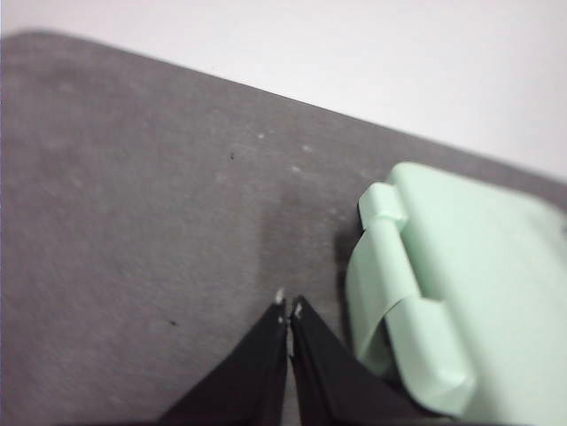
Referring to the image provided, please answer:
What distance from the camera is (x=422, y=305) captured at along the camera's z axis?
0.683 feet

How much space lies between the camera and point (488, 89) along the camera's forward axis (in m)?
0.69

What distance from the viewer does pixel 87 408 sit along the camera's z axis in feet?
0.65

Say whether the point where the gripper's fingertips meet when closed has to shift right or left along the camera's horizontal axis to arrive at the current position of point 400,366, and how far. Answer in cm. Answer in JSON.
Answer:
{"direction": "right", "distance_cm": 5.2}

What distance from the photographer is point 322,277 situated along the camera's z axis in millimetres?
330

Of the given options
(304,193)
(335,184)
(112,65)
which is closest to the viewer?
(304,193)

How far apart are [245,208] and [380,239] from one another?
5.99 inches

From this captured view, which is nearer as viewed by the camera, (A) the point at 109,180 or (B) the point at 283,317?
(B) the point at 283,317

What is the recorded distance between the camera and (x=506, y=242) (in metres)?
0.27

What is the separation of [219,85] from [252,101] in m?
0.06

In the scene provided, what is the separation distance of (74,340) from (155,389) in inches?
2.10

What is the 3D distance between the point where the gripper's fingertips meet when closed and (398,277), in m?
0.13

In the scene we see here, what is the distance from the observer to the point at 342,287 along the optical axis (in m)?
0.33

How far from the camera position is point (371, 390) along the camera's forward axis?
0.07m

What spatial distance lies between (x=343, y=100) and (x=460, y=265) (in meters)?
0.52

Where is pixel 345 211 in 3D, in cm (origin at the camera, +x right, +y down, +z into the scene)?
(5.8, -0.2, 42.9)

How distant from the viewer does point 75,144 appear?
38.0cm

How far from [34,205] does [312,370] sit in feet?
0.96

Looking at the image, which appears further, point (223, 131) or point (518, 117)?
point (518, 117)

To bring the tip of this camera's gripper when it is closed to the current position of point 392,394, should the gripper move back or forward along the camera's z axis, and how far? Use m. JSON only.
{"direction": "back", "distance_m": 0.052}

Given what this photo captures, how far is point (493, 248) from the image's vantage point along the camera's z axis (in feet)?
0.86

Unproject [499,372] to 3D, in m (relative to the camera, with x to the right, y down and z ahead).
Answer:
(0.090, 0.068, 0.174)

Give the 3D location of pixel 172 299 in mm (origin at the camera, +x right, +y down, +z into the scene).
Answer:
(-78, 57, 265)

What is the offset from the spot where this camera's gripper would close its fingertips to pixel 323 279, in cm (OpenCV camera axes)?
(2.6, 2.4, 20.5)

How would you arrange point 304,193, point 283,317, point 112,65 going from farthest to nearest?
point 112,65, point 304,193, point 283,317

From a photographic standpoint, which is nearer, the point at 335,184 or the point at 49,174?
the point at 49,174
